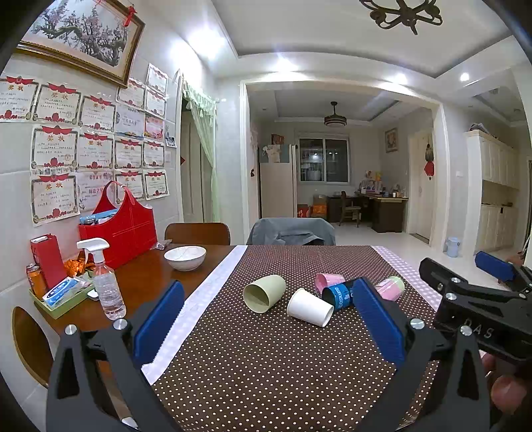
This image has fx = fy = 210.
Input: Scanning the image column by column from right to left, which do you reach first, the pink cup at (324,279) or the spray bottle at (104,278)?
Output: the pink cup
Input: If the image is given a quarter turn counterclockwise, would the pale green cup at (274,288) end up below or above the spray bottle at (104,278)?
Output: above
